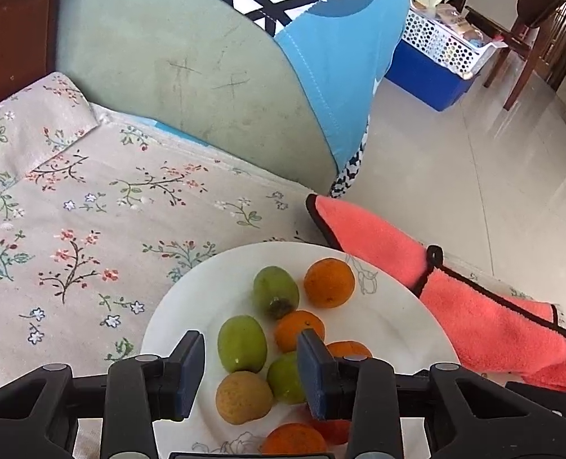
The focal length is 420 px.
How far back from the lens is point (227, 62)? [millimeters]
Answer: Depth: 342 mm.
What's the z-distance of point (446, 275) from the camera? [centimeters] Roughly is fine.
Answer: The camera is 31 cm from point (446, 275).
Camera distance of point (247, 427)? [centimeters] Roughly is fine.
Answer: Roughly 21 cm from the viewpoint.
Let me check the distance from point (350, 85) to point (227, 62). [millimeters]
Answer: My estimate is 107 mm.
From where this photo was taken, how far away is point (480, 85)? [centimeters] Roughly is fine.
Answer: 229 cm, roughly.
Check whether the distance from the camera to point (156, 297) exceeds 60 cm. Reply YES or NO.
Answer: NO
